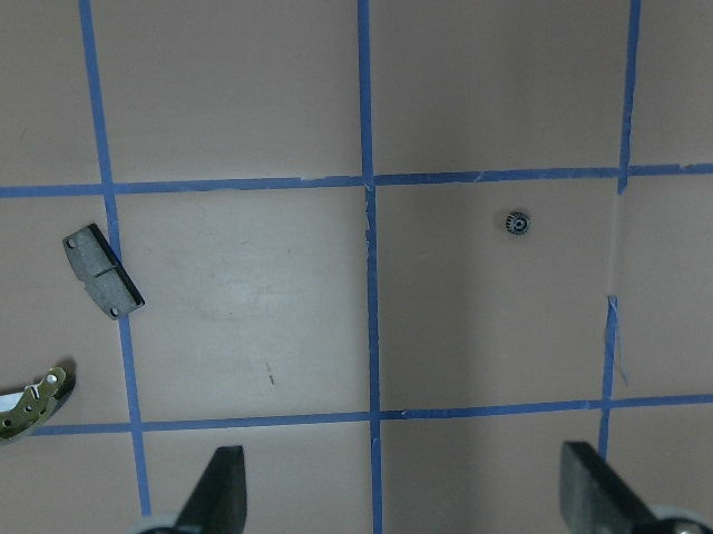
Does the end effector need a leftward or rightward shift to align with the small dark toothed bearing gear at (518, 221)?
Right
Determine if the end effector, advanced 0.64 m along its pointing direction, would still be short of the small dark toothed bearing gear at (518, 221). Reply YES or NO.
NO
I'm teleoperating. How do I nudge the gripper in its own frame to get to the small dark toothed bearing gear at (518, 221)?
0.137 m to the right / 0.064 m up / 0.344 m forward
